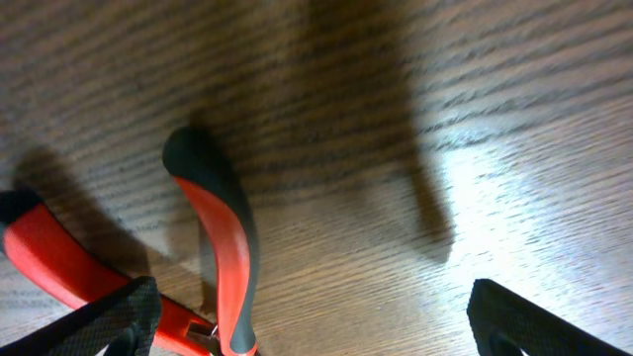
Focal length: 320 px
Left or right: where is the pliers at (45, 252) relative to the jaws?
For the pliers at (45, 252), it's left.
